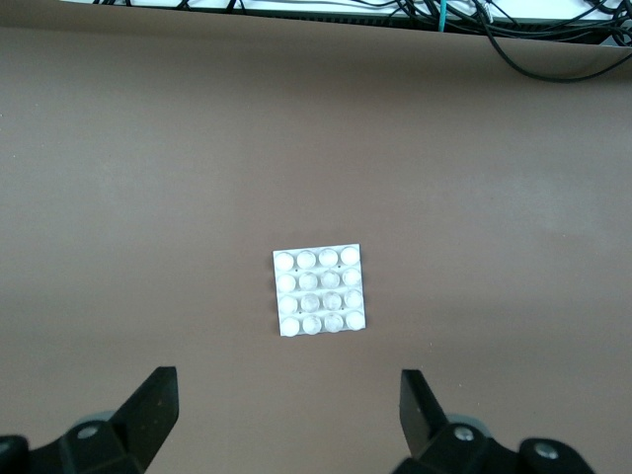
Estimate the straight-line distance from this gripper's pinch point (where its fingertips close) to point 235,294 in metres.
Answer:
0.424

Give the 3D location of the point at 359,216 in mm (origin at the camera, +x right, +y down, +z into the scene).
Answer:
(62, -33, 576)

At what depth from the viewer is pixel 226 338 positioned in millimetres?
573

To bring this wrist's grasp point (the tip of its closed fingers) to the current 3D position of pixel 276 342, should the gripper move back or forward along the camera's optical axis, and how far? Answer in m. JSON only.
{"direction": "forward", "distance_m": 0.412}

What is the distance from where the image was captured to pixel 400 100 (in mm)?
574

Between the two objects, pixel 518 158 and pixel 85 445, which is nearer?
pixel 85 445

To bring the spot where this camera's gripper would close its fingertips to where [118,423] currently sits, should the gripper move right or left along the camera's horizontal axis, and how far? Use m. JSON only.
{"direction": "left", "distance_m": 0.049}

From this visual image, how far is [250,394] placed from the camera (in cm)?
57.5

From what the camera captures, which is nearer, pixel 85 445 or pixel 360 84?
pixel 85 445

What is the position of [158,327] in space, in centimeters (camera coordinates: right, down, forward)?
(-23.9, 13.3, 56.8)

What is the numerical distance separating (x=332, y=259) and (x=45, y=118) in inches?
18.42

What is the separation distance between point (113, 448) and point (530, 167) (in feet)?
2.088

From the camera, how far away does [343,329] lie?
57.0 centimetres

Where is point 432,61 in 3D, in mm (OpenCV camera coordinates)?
(172, -268, 574)

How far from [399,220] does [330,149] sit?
0.149m

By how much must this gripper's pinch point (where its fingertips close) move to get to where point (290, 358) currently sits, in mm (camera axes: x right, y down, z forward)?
(-31, 122, 413)

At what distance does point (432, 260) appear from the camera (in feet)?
1.906

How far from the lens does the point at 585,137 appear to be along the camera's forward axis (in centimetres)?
58.6

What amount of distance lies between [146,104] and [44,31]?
179mm

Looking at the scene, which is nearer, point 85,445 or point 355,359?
point 85,445

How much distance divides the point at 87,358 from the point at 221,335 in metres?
0.203

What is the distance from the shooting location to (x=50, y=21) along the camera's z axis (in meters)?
0.552

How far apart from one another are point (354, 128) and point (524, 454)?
0.524 metres

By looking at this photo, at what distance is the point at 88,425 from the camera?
10.7 cm

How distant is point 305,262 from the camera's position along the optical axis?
564 millimetres
